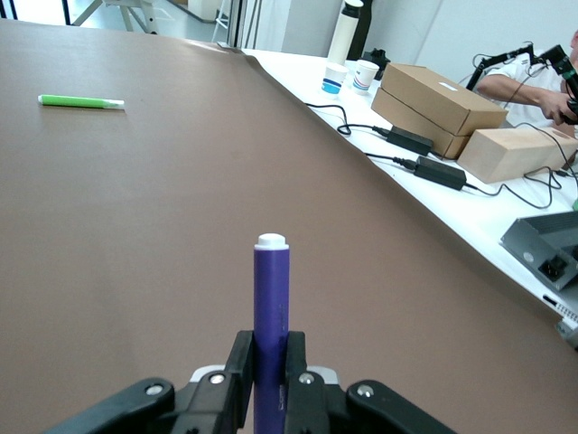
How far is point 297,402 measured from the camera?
0.332 ft

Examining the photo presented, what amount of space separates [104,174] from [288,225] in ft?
0.882

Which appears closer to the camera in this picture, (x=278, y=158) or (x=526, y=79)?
(x=278, y=158)

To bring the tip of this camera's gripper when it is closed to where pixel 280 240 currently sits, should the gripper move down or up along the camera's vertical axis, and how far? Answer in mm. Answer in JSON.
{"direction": "up", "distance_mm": 53}

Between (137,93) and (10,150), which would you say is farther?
(137,93)

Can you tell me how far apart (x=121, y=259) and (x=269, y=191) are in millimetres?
243

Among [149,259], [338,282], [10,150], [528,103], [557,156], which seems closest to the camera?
[149,259]

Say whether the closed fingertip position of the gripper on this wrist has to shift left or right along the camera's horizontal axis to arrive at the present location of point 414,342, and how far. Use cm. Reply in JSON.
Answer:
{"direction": "right", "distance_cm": 15.0}

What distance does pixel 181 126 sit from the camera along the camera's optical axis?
0.643 metres

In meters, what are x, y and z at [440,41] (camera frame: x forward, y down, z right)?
(2.624, -1.358, 1.122)

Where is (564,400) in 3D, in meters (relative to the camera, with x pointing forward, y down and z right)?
(0.384, 0.198, 0.300)

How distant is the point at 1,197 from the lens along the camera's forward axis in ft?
1.357

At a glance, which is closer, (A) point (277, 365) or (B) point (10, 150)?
(A) point (277, 365)

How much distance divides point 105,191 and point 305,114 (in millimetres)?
498

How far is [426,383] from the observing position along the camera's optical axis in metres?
0.360

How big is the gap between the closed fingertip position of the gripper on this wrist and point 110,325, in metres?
0.232

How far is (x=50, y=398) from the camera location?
27.3cm

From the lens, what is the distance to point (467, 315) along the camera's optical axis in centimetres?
44.9

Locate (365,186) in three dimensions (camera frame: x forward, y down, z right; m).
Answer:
(0.632, -0.062, 0.132)

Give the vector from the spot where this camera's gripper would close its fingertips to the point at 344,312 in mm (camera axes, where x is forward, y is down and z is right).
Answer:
(242, 44, 72)

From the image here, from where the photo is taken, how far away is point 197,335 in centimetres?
34.2

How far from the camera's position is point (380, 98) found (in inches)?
38.26

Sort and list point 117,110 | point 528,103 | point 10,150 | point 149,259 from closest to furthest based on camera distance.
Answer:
1. point 149,259
2. point 10,150
3. point 117,110
4. point 528,103

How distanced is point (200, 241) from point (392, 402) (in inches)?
14.33

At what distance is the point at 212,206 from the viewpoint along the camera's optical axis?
1.614 ft

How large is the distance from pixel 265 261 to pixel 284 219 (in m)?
0.359

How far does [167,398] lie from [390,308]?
0.361 m
